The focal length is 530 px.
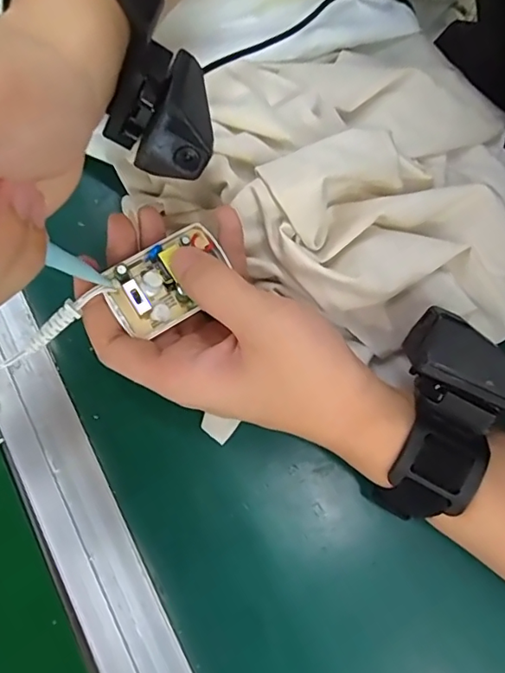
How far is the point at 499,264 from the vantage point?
0.270 meters

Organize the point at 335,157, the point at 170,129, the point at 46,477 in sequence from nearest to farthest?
1. the point at 170,129
2. the point at 335,157
3. the point at 46,477

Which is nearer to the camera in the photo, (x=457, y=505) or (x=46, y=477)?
(x=457, y=505)

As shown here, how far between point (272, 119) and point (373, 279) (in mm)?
105

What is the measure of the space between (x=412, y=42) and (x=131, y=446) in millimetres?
310

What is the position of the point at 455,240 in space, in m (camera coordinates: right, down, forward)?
(0.103, -0.049, 0.268)

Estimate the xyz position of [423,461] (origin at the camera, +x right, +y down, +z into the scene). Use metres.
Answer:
(0.073, 0.053, 0.224)

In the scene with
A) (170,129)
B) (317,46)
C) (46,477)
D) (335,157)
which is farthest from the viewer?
(317,46)

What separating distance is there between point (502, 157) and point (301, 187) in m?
0.150

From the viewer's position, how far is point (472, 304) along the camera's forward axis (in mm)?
273

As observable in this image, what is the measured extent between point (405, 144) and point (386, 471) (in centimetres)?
17.8

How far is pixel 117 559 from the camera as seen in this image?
0.274 m

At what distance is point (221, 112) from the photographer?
28.7 cm

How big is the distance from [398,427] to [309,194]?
11.4 cm

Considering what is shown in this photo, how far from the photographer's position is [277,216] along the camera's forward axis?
0.859 feet

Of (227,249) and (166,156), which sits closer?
(166,156)

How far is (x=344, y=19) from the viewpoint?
328 millimetres

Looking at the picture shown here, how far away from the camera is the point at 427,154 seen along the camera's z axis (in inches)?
11.63

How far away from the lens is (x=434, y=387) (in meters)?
0.243

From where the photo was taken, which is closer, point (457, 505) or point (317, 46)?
point (457, 505)

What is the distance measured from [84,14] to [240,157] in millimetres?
126

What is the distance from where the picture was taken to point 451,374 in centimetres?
23.4

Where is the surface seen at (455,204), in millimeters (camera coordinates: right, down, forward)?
(106, -69, 275)
